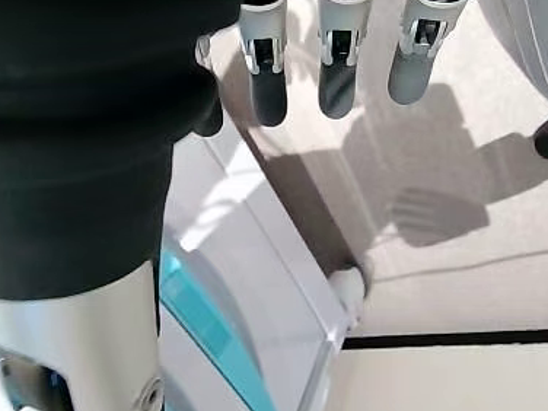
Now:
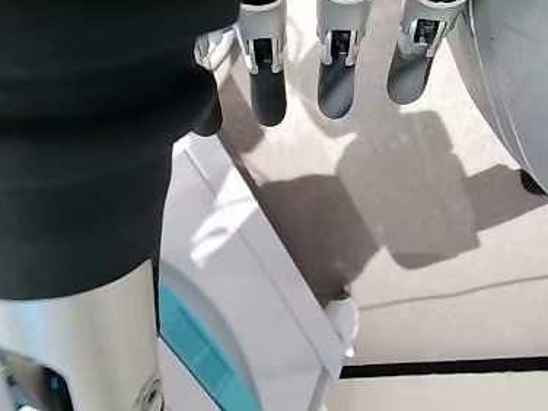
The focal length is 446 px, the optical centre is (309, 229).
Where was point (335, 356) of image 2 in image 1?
[339, 327]
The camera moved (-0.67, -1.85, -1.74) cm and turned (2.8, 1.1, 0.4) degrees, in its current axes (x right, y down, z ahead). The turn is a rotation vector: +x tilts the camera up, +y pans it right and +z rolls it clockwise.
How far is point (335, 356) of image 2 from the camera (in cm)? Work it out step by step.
Same point in image 1: (339, 327)
Lens distortion: small
Corrected for the turn = (339, 327) rotated by (-2.8, -1.1, -0.4) degrees = (331, 350)
Disparity in y = 350 − 356 = -6 px, too small to triangulate
Estimated depth ≈ 87.4 cm
